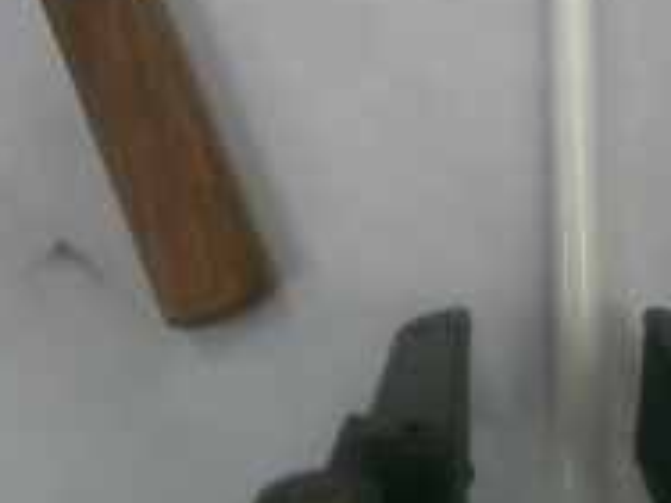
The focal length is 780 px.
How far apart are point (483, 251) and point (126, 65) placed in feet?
0.181

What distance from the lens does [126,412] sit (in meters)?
0.128

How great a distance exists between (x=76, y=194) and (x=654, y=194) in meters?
0.087

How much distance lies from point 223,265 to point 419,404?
0.151 feet

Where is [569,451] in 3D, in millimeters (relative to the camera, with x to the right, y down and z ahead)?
(34, 30, 109)

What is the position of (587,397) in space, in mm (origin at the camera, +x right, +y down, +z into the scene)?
(37, 21, 108)

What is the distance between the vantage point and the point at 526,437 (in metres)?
0.113

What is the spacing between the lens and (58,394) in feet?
0.428

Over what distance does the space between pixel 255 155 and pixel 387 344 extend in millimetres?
35

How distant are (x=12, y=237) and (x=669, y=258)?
100 millimetres

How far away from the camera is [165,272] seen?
114mm

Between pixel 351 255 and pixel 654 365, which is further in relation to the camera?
pixel 351 255

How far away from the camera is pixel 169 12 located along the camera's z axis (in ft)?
0.409

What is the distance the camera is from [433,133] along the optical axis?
0.116m

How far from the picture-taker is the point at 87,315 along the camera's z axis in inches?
5.08

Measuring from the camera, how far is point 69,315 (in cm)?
13.0

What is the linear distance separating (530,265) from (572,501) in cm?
3.6

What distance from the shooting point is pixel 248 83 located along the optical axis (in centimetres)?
12.2

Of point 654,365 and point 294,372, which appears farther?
point 294,372

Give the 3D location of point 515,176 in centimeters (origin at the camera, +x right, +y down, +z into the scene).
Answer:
(2.7, -1.1, 11.3)
